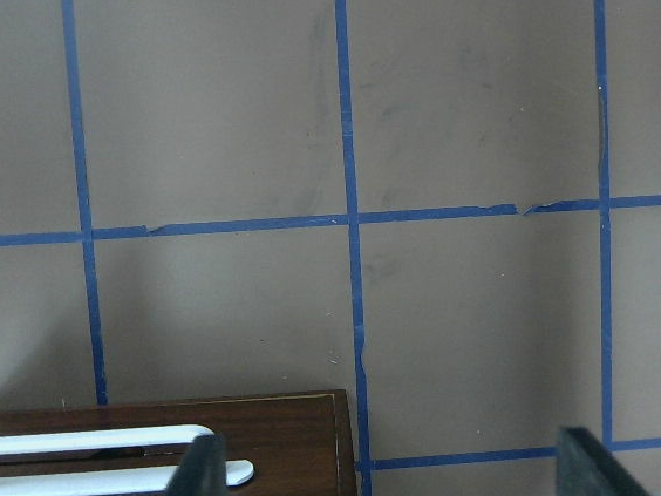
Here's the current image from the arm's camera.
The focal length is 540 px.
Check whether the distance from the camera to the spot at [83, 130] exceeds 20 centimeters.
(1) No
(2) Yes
2
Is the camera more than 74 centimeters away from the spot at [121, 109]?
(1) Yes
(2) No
2
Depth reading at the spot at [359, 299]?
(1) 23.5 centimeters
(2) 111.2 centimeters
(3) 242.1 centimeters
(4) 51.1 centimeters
4
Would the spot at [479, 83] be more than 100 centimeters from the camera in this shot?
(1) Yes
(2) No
2
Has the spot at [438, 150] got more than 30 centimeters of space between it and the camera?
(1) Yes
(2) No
1
